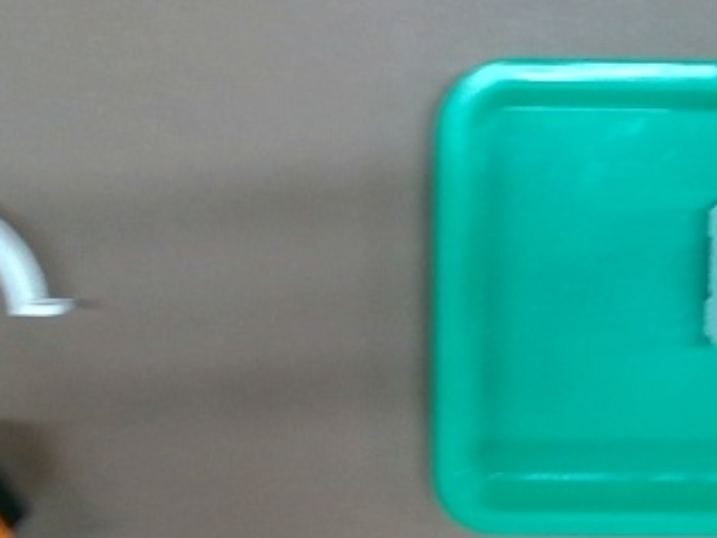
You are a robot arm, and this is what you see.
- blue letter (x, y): not in frame
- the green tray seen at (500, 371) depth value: 50.3cm
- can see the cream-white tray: no
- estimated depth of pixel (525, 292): 49.3cm
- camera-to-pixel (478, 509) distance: 49.1cm
